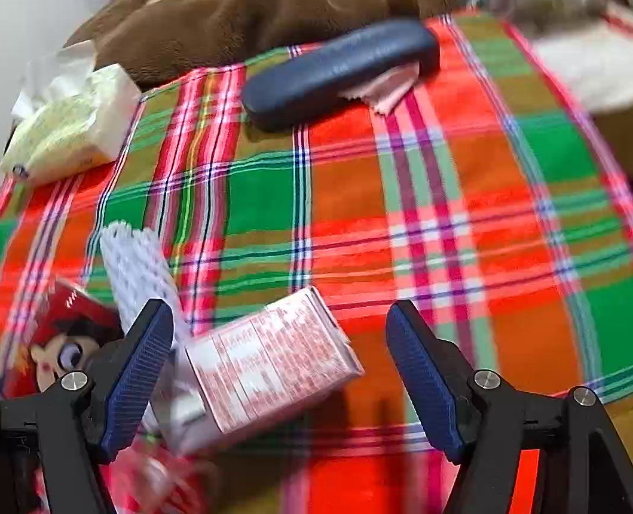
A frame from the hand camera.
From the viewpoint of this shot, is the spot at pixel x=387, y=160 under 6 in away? no
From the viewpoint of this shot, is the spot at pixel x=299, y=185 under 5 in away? no
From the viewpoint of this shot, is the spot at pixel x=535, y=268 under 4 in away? no
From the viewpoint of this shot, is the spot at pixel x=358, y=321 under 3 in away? no
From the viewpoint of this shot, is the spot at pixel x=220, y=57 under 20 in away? yes
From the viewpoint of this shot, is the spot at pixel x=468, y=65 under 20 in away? yes
